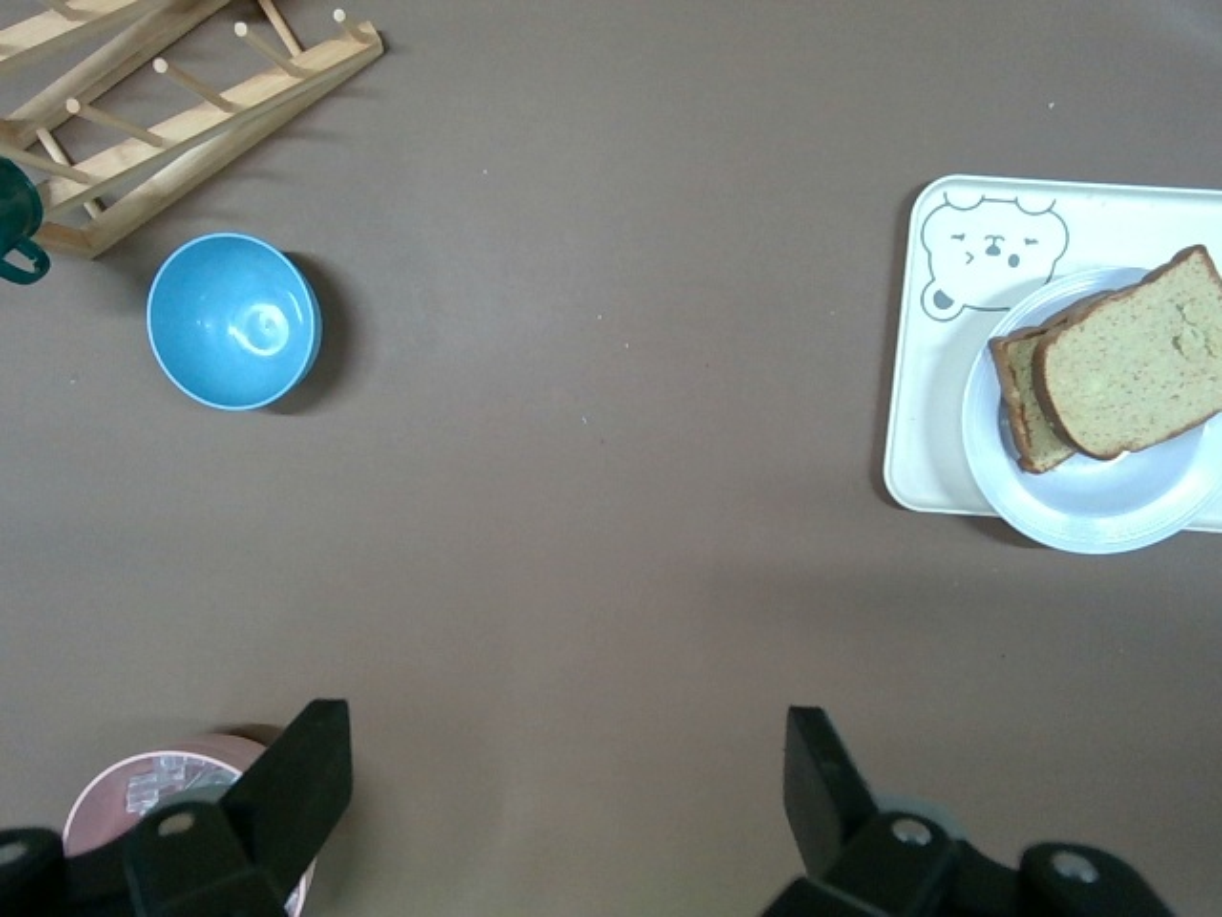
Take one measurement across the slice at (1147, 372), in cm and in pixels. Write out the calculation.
Real span ~ 11.4 cm
Edge pixels: (1107, 292), (1179, 434)
Span in the image = sqrt((1179 - 1107)**2 + (434 - 292)**2) = 159 px
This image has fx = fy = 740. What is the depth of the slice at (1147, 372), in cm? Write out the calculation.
Distance = focal length * real span / span in the image = 740 * 11.4 / 159 = 53.1 cm
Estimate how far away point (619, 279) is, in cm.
60.2
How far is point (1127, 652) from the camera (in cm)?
61.5
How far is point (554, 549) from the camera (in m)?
0.631
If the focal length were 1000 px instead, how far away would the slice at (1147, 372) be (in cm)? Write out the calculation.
Distance = focal length * real span / span in the image = 1000 * 11.4 / 159 = 71.7 cm
